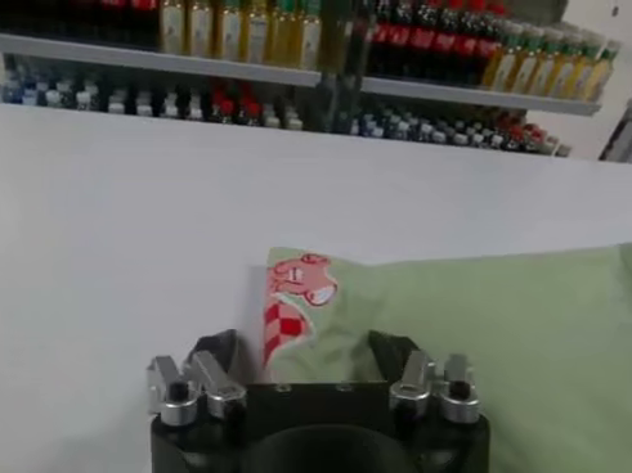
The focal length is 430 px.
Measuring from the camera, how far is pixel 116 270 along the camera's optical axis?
0.26m

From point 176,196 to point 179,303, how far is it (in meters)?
0.13

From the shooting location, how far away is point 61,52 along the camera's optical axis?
38.29 inches

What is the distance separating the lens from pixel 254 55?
3.685ft

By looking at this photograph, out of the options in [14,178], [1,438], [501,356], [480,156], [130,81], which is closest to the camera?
[1,438]

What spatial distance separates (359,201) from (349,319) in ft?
0.55

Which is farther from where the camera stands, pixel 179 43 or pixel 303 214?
pixel 179 43

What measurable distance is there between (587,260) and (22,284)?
42.7 cm

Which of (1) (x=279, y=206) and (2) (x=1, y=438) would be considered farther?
(1) (x=279, y=206)

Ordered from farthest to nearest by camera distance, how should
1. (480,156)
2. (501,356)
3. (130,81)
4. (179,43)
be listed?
(130,81)
(179,43)
(480,156)
(501,356)

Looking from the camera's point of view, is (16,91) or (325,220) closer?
(325,220)

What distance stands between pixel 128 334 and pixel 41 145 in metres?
0.26

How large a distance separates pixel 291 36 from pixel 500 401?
1105 millimetres

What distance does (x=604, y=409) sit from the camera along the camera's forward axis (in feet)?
0.81

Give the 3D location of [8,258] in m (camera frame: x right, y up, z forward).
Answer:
(-0.193, -0.014, 0.249)

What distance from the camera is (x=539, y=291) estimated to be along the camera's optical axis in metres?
0.33

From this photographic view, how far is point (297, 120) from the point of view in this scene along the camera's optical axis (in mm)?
1312

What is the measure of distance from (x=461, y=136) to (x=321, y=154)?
110.1 cm

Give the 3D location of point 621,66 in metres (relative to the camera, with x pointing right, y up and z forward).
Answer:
(1.116, 0.626, 1.664)

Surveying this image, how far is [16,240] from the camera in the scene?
0.865ft

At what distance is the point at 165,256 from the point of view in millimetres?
284

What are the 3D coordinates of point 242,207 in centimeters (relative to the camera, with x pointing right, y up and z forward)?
(-6.3, 2.4, 35.7)

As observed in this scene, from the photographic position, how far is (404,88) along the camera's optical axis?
1259mm
